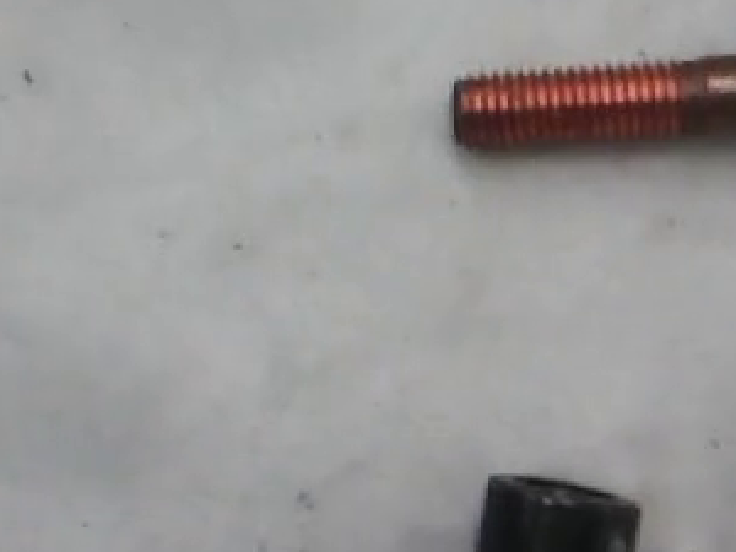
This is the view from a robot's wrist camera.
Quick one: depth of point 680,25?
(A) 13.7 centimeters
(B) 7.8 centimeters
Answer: A
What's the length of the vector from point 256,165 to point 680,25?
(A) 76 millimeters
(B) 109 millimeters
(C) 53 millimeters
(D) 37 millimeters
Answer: C
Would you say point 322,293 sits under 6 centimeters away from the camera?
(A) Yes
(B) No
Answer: B
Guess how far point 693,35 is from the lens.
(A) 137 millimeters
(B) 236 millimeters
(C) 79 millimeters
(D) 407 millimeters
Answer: A
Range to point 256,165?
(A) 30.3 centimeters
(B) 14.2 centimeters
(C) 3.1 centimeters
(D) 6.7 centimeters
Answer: B
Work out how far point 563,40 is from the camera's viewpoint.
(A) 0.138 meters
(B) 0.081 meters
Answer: A
